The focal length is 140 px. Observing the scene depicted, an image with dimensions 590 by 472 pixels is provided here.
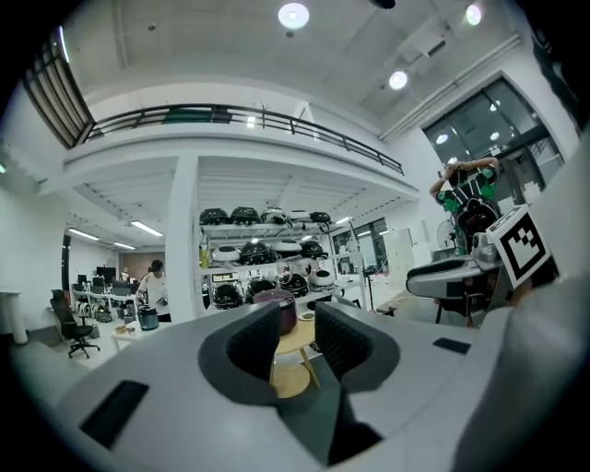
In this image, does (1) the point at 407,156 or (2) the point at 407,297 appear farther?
(1) the point at 407,156

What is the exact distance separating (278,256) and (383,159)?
12.761 feet

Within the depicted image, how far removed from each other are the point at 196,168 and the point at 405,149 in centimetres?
552.9

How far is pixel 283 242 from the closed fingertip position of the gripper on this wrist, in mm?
1412

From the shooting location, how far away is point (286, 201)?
2.950 metres

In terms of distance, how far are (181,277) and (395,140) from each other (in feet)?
20.717

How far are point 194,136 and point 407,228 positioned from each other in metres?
5.110

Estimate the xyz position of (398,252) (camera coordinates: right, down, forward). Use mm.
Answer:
(3138, 565, 3719)

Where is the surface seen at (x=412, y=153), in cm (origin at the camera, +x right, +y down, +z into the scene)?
(364.9, -253.8, 327.3)

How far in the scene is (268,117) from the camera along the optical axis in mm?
2083

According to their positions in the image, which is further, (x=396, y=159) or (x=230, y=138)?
(x=396, y=159)

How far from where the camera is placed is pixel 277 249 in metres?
1.502

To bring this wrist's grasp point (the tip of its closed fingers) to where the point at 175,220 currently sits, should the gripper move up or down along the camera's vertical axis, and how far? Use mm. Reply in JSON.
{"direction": "up", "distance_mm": 171}

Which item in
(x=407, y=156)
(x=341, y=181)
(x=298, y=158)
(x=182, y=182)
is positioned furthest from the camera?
(x=407, y=156)

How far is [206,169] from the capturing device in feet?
5.840

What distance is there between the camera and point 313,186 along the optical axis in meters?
2.860

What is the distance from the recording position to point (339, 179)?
216.0cm

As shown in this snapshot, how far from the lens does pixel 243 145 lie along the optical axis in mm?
1462

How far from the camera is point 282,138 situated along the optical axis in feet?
5.224

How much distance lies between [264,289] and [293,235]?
1063mm

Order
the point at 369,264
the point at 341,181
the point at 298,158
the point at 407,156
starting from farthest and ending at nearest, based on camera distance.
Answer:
the point at 369,264 > the point at 407,156 > the point at 341,181 > the point at 298,158

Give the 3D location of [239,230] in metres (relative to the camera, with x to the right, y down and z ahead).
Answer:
(-0.610, -0.041, 1.417)

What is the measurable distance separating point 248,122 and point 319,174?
1335 mm

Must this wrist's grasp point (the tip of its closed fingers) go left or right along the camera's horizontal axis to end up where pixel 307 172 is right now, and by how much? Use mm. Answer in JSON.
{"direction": "right", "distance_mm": 147}

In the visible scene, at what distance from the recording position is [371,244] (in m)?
5.183

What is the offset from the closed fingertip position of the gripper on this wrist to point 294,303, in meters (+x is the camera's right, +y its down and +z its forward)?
(-0.021, 0.359, 0.659)

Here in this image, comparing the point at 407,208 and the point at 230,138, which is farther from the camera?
the point at 407,208
